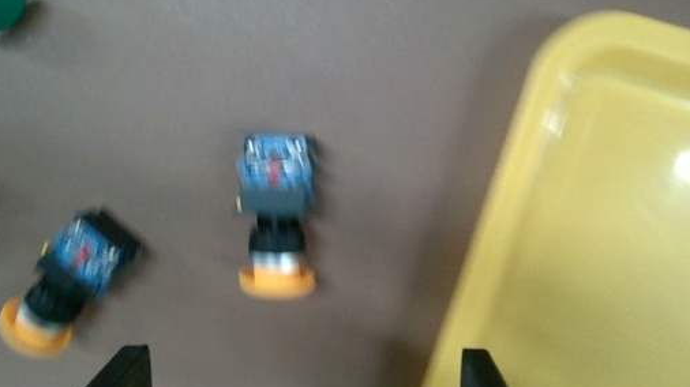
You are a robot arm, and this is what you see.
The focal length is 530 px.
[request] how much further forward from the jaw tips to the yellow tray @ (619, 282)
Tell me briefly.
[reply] 10.5cm more.
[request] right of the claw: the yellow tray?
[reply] yes
